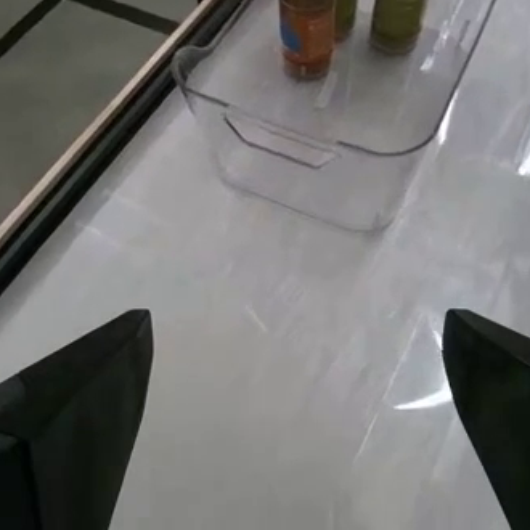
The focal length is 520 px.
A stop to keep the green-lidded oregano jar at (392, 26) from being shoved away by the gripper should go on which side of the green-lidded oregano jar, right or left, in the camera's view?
Right.

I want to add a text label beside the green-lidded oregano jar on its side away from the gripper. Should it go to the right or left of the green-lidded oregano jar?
Right.

